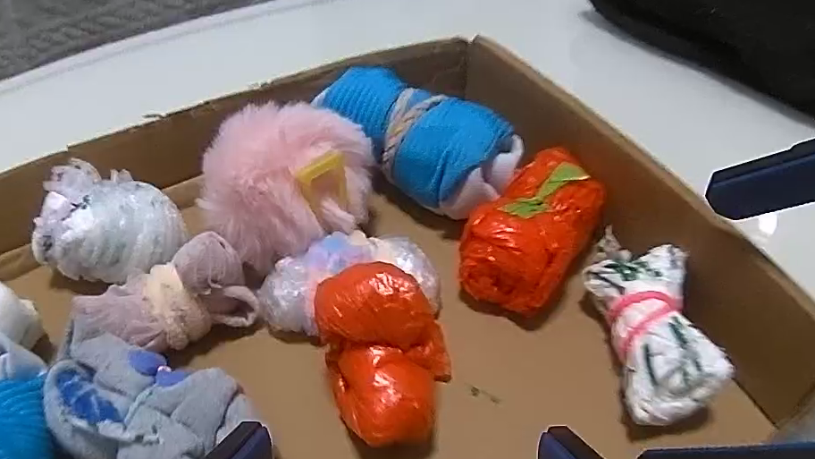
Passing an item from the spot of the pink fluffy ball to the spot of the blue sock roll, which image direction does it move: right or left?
Right.
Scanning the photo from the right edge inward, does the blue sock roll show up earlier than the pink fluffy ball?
Yes.
